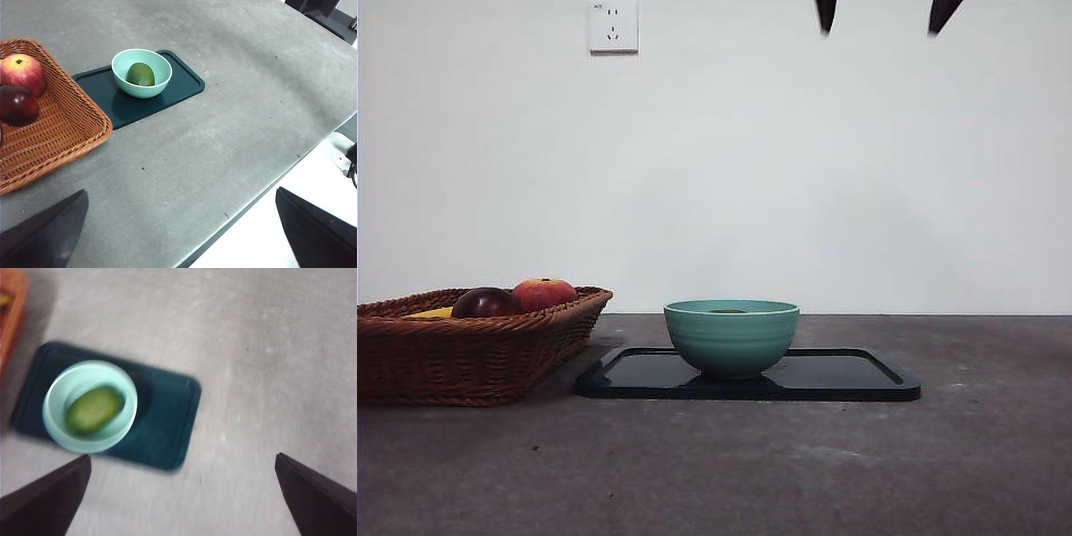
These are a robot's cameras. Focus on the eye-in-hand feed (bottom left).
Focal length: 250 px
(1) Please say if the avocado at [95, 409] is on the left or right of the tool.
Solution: Left.
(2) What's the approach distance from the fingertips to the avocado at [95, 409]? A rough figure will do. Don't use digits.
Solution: Twenty-one centimetres.
